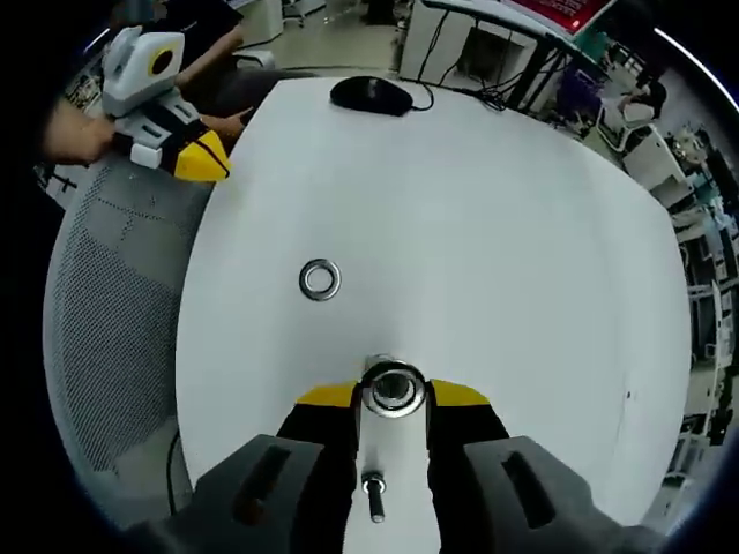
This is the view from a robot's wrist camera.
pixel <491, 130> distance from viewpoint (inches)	11.4
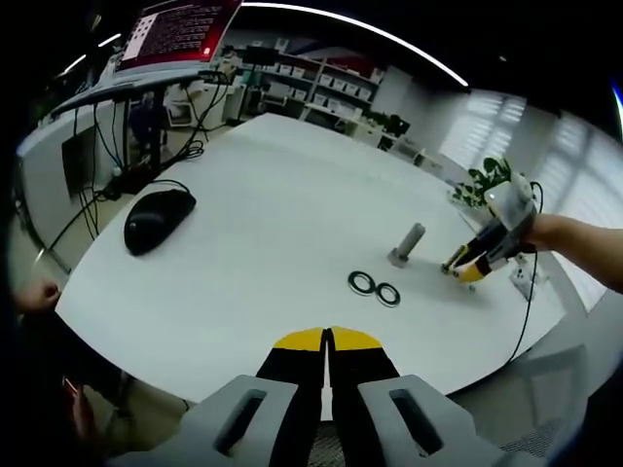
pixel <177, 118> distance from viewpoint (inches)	58.7
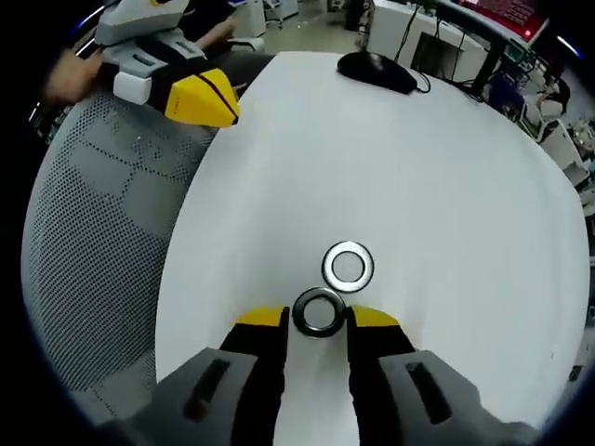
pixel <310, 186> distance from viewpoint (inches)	6.1
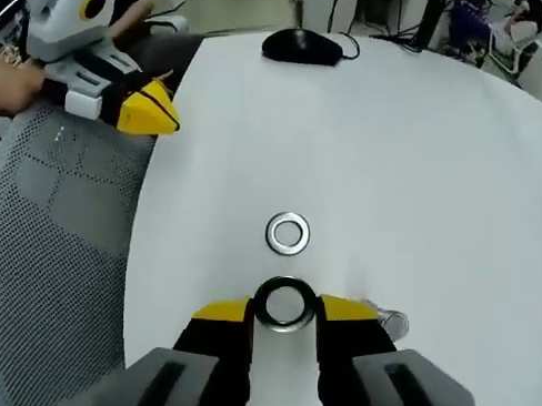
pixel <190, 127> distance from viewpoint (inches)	9.7
